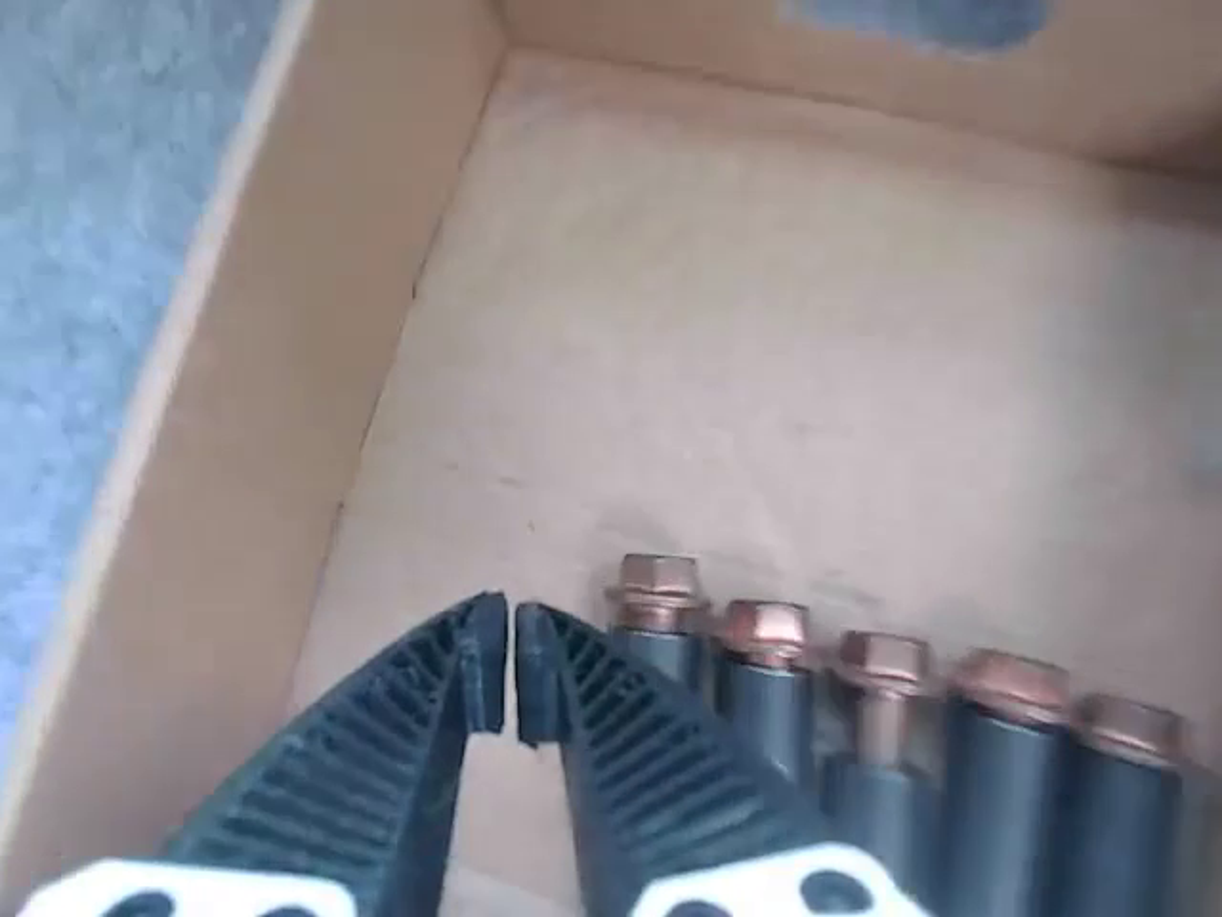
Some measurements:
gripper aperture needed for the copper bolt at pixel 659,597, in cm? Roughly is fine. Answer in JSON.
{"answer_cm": 2}
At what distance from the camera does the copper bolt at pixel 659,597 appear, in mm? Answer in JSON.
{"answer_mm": 176}
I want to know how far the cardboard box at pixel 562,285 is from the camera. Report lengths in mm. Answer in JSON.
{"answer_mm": 206}
